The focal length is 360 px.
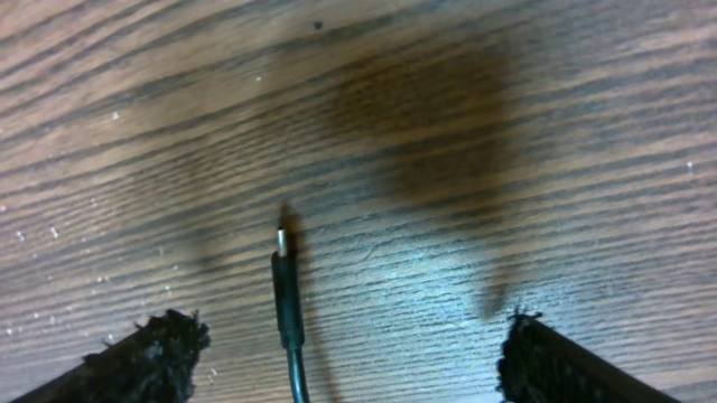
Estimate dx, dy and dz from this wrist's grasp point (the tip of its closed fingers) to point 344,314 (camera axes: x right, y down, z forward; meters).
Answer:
(-0.003, 0.001, 0.019)

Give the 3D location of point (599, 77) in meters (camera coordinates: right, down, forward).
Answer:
(0.054, -0.027, 0.080)

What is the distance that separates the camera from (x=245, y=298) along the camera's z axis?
0.116m

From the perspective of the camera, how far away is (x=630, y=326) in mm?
104

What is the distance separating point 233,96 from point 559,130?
7.9 centimetres

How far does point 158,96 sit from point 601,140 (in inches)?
4.30

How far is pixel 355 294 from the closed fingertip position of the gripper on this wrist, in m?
0.017

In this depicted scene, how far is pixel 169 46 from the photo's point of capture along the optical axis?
0.287 feet

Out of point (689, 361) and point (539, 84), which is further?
point (689, 361)

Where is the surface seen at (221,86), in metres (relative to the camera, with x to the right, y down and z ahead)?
(-0.033, -0.028, 0.090)

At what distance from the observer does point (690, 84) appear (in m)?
0.078

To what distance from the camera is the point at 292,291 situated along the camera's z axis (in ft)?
0.333

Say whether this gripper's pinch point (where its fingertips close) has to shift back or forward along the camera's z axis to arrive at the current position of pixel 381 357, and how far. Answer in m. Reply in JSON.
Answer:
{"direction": "forward", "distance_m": 0.024}

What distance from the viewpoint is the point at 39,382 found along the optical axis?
0.145 metres

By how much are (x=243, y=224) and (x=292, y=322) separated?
0.102ft

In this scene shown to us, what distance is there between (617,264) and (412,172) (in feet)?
0.200

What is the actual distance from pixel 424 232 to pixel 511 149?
1.21 inches

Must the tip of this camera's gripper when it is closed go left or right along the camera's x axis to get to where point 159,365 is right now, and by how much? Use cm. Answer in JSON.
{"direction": "left", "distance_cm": 4.1}

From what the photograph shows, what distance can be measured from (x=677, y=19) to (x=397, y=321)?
0.099 m

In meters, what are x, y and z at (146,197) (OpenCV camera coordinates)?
(-0.061, -0.001, 0.105)

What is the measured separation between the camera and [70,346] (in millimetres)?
135

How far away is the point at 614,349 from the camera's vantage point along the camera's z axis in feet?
0.353

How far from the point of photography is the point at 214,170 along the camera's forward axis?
0.325ft

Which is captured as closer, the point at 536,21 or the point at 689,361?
the point at 536,21
